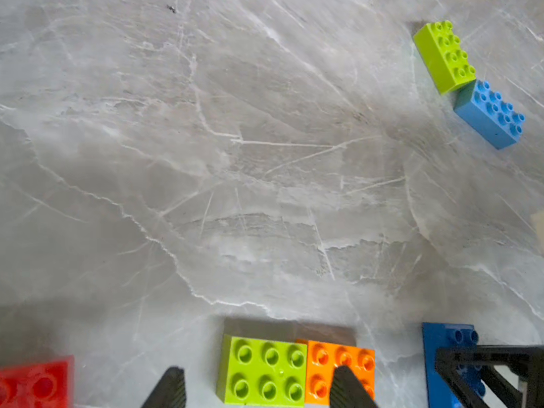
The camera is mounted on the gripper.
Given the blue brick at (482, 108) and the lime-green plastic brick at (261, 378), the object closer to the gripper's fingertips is the lime-green plastic brick.
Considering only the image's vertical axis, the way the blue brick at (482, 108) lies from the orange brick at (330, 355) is up.
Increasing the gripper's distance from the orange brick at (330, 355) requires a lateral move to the left.
